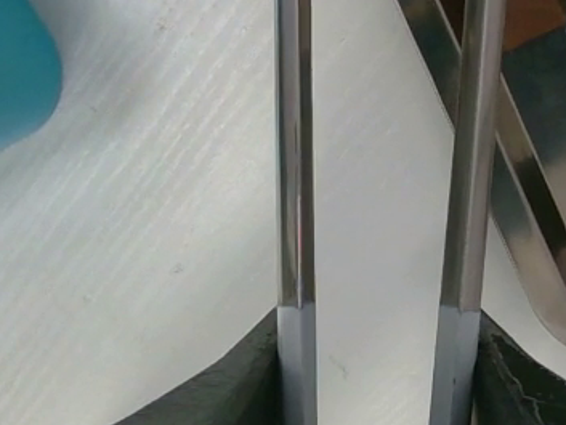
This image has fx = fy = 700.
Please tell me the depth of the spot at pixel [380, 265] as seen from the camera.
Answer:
Approximately 224 mm
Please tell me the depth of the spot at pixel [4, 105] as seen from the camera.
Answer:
Approximately 187 mm
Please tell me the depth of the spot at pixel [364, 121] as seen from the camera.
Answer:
Approximately 211 mm
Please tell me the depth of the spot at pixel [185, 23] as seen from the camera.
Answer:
Approximately 210 mm
